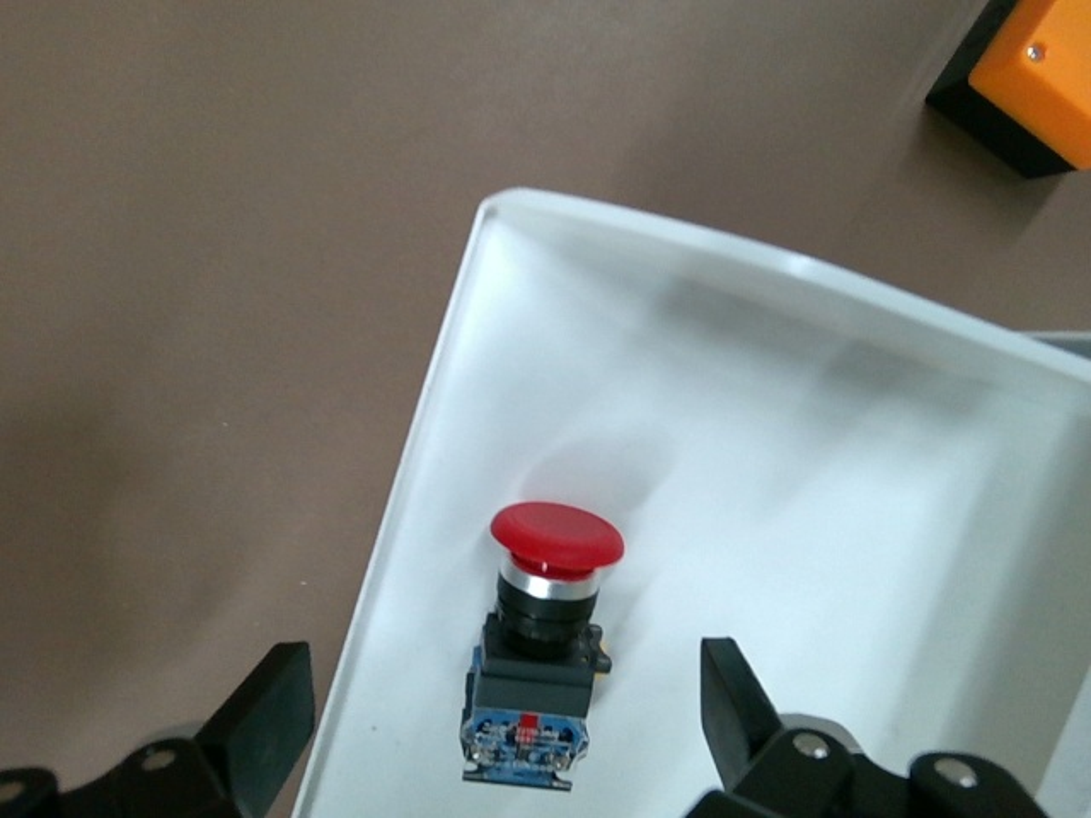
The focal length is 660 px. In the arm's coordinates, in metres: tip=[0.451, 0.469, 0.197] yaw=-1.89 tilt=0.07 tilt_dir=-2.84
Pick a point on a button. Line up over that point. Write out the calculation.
Button: at (537, 646)
Spot straight below the gripper: (506, 611)
Error right in the image ≈ 0.009 m
Error up in the image ≈ -0.010 m
Image right, in the arm's axes = (cos(yaw), sin(yaw)) = (cos(-1.89), sin(-1.89)) = (-0.314, -0.949)
Image up, in the arm's axes = (-sin(yaw), cos(yaw)) = (0.949, -0.314)
Move = error right × image right + error up × image up = 0.009 × (-0.314, -0.949) + (-0.010) × (0.949, -0.314) = (-0.012, -0.005) m
New position = tip + move = (0.451, 0.469) + (-0.012, -0.005) = (0.439, 0.464) m
Distance to move = √((-0.012)² + (-0.005)²) = 0.013 m
Already lined up (within 0.02 m)? 0.013 < 0.02, so yes
